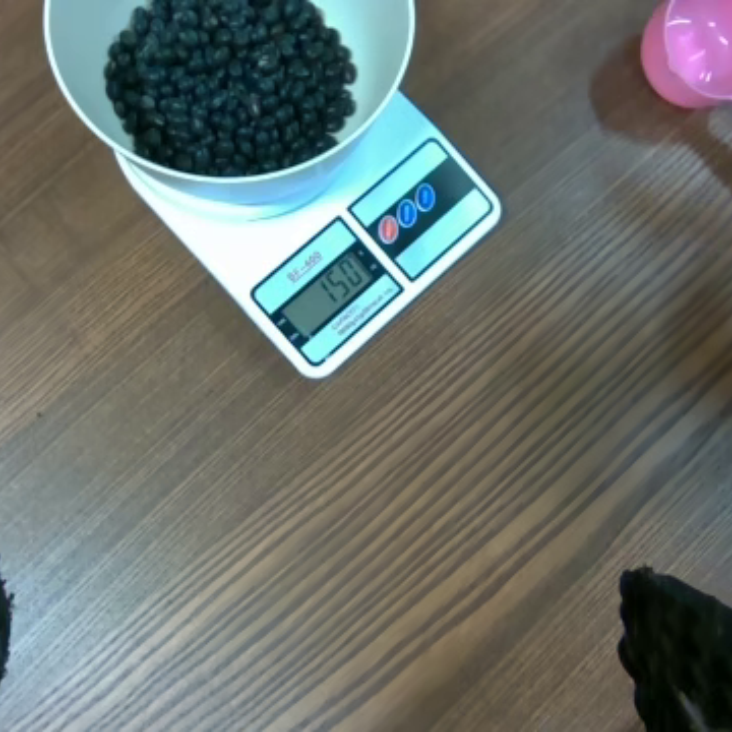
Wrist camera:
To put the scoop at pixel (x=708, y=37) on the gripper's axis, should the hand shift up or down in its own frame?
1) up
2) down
1
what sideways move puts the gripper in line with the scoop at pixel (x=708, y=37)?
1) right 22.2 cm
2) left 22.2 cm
1
